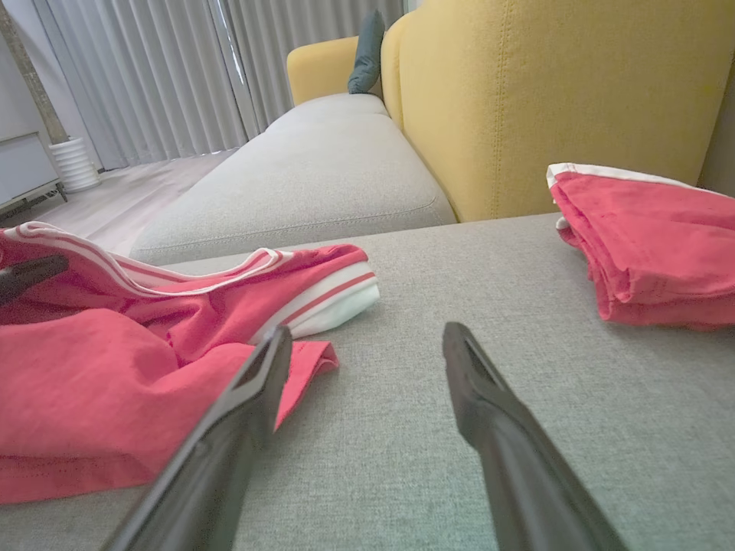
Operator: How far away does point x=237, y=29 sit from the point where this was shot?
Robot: 11 feet
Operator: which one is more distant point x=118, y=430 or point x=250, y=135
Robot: Point x=250, y=135
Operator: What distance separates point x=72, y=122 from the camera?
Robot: 11 feet
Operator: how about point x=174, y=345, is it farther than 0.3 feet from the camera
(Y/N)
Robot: Y
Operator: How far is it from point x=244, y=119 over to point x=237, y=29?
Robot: 2 feet
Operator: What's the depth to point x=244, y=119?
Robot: 12 feet
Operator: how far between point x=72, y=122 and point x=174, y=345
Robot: 14 feet
